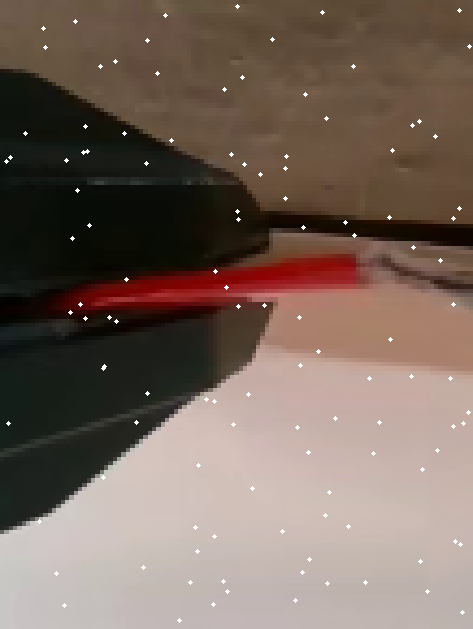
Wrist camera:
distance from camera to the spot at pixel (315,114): 0.103 metres
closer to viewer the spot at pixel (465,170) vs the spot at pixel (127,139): the spot at pixel (127,139)
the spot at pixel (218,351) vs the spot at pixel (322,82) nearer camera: the spot at pixel (218,351)
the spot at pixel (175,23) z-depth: 0.109 metres
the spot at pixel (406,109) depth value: 0.101 metres
